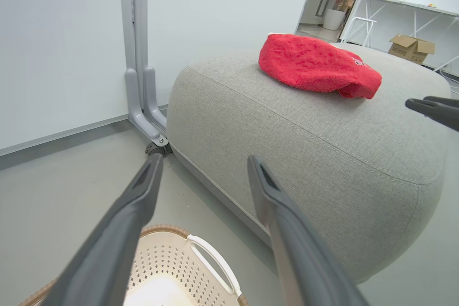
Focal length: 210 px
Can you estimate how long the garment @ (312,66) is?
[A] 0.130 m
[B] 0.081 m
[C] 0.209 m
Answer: [C] 0.209 m
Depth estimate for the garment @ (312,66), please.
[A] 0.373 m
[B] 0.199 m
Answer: [A] 0.373 m
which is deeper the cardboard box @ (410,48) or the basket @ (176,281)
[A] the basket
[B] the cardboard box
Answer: [B] the cardboard box
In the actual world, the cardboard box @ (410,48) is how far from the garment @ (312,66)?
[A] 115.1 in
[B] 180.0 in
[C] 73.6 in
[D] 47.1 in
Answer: [A] 115.1 in
